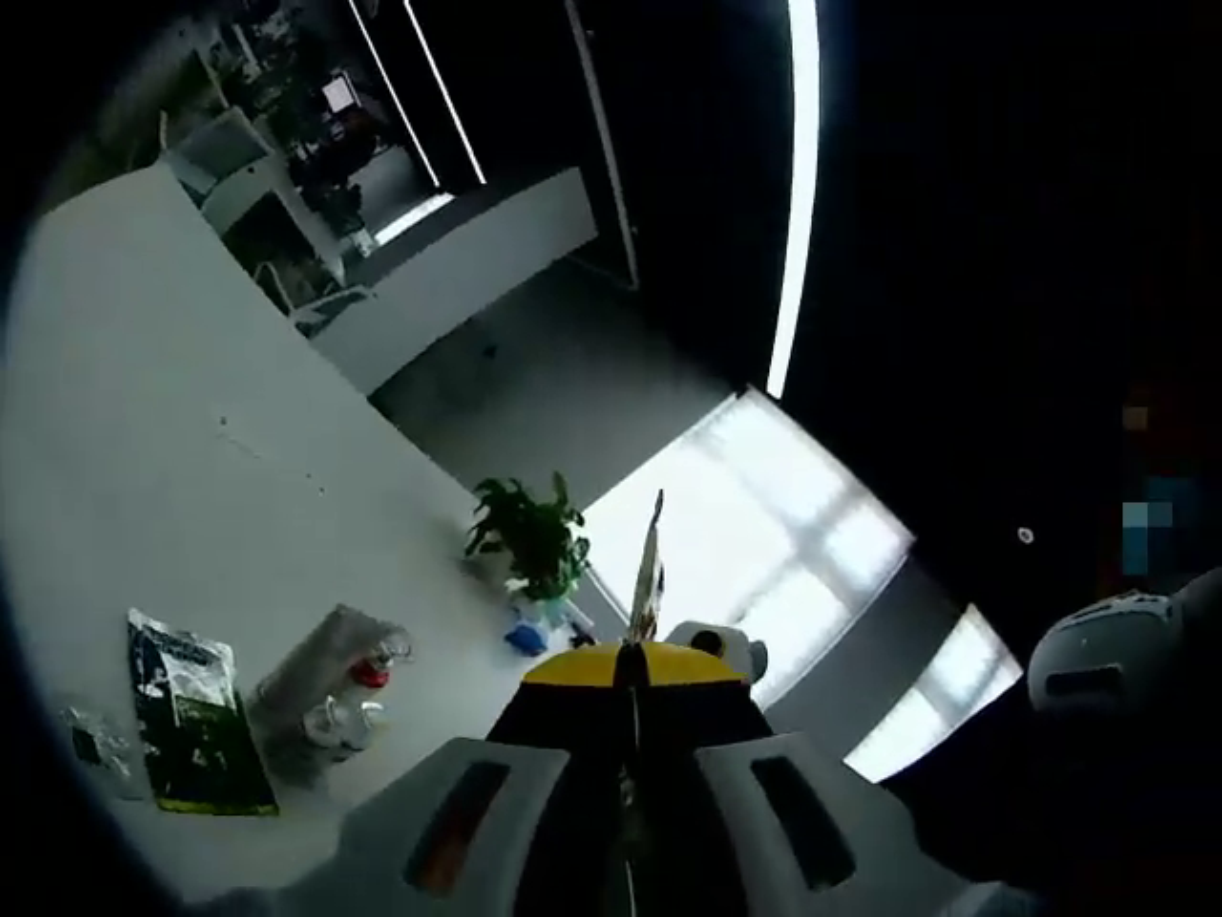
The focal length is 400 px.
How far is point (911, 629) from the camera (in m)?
1.969
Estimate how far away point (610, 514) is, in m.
2.794
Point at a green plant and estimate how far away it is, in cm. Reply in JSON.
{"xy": [531, 530], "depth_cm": 109.0}
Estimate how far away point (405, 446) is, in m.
1.227
